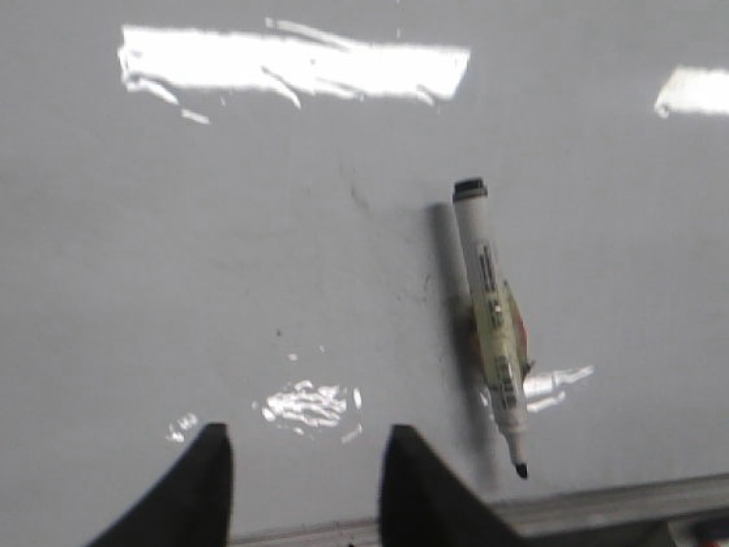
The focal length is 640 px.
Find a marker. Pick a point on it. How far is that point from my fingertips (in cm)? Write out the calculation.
Where the fingertips would meet: at (310, 470), depth: about 11.6 cm
Marker: at (501, 336), depth: about 28.1 cm
Forward = object depth - fingertip depth = 28.1 - 11.6 = 16.5 cm
Right of the fingertips: about 8.3 cm
Down from the fingertips: about -1.2 cm
Total distance = sqrt(forward^2 + right^2 + down^2) = sqrt(16.5^2 + 8.3^2 + (-1.2)^2) = 18.5 cm
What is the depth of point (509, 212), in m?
0.306
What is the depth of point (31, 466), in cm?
23.4
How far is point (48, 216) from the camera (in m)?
0.240
